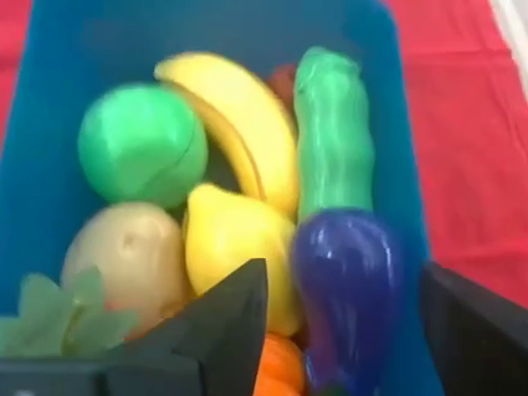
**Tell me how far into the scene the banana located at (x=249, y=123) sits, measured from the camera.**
Somewhere near 0.164 m.

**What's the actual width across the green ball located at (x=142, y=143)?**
Roughly 0.046 m.

